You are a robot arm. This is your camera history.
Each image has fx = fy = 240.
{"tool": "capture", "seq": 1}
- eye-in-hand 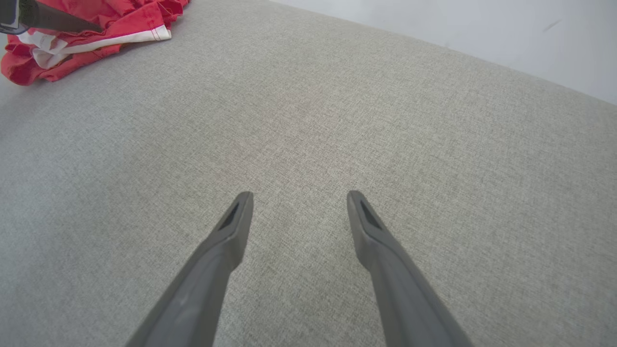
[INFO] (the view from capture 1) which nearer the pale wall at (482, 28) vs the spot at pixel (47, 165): The spot at pixel (47, 165).
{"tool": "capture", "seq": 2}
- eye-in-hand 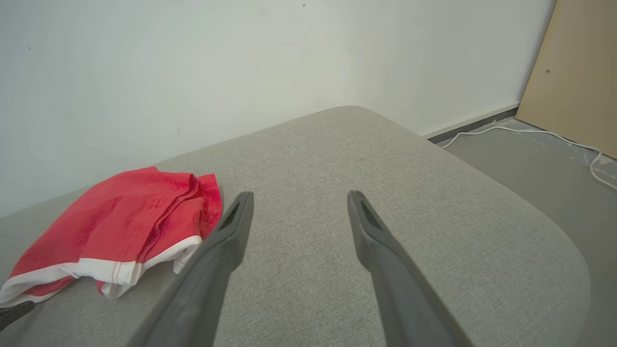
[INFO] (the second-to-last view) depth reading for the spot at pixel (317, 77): 21.4 cm.
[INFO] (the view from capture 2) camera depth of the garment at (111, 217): 22.5 cm.
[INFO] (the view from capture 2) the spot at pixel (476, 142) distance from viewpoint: 91.5 cm.
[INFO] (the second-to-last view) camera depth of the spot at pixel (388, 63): 22.6 cm.
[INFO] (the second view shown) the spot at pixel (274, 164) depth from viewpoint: 36.6 cm.
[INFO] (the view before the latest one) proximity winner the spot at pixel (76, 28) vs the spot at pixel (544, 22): The spot at pixel (76, 28).
